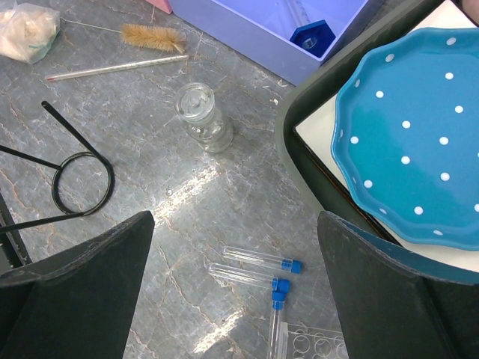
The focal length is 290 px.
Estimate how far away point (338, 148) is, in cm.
26.5
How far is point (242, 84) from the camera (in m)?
0.359
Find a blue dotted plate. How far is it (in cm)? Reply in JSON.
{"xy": [405, 147], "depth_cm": 26.7}
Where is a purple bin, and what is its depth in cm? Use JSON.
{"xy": [258, 28], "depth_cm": 29.1}
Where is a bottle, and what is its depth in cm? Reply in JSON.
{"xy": [205, 123], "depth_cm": 27.7}
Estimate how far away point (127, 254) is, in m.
0.117
